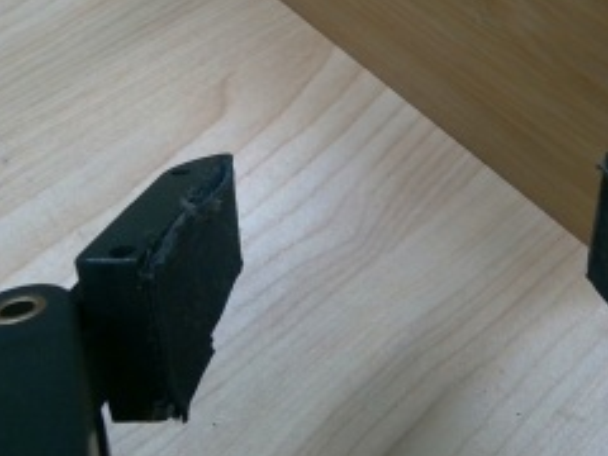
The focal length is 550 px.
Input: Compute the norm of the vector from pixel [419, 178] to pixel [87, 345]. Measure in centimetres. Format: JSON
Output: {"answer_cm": 11.5}
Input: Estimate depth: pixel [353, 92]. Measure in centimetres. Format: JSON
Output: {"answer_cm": 18.2}
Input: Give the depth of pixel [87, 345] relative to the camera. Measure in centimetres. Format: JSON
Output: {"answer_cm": 7.2}
